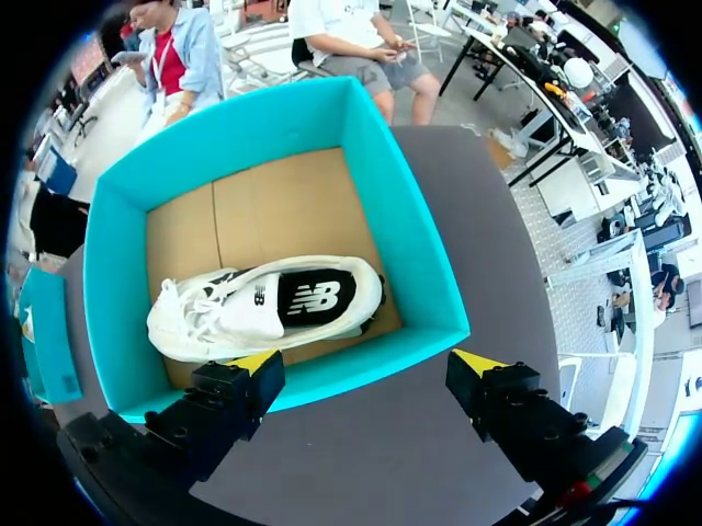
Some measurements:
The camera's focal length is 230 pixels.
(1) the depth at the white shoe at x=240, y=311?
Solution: 173 mm.
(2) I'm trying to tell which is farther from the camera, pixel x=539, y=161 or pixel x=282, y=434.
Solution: Pixel x=539, y=161.
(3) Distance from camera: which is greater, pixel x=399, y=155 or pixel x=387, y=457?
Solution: Pixel x=387, y=457.
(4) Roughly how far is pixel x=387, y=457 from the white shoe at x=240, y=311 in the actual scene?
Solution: 286 mm.
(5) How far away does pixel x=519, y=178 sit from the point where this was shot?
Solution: 1220 mm.
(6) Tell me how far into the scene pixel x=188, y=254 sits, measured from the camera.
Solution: 254 mm.
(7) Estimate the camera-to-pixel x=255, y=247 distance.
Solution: 276 mm.
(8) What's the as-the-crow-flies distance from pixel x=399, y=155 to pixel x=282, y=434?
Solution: 356 mm.
